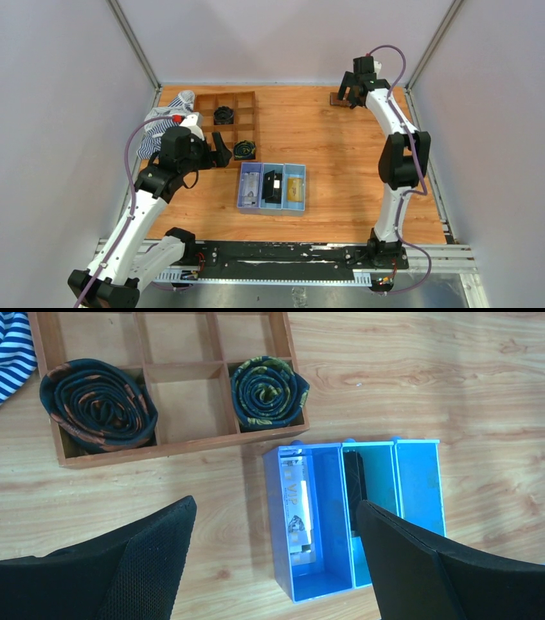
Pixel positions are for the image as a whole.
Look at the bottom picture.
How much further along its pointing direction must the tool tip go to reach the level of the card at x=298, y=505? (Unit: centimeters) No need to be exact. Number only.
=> 12
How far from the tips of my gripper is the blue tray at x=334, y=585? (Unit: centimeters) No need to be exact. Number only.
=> 22
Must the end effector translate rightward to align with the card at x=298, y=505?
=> yes
